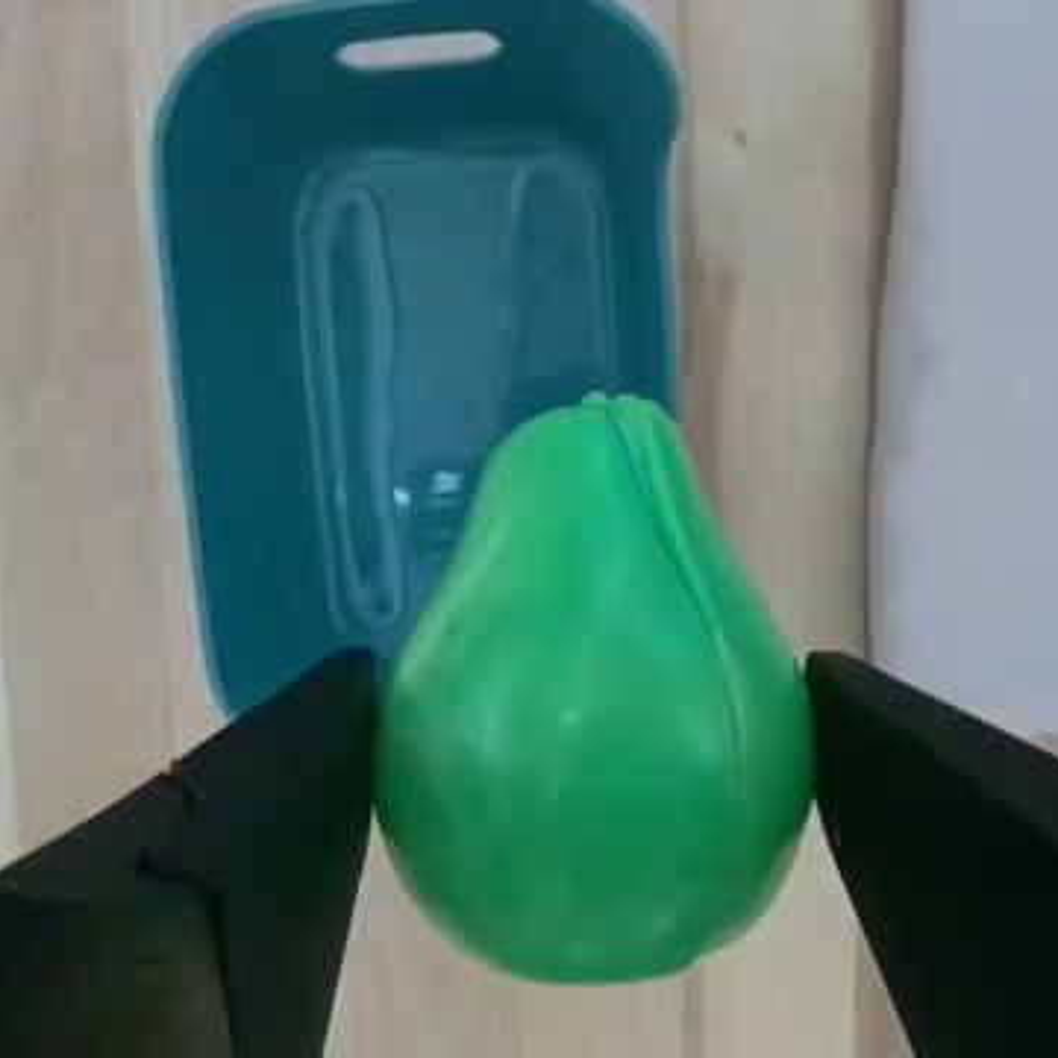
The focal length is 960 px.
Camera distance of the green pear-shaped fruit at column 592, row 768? 89mm
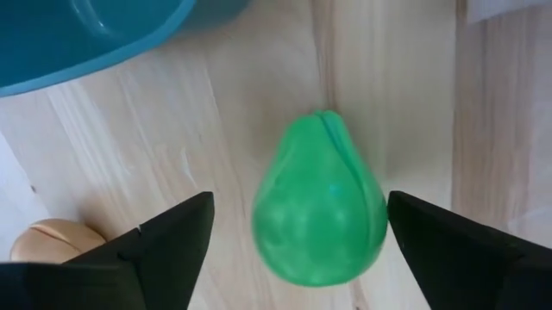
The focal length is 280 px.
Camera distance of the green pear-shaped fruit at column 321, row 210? 94mm
